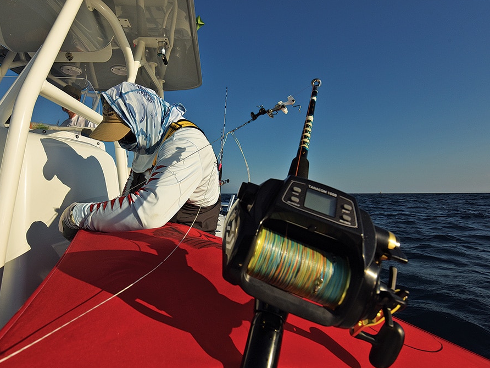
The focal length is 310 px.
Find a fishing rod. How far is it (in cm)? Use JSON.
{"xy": [305, 137], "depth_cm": 128.5}
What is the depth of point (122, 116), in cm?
128.7
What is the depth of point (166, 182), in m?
1.030
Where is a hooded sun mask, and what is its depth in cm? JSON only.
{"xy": [135, 117], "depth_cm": 128.9}
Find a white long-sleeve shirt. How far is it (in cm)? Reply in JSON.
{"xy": [160, 188], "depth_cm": 101.7}
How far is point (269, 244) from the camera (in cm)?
56.1
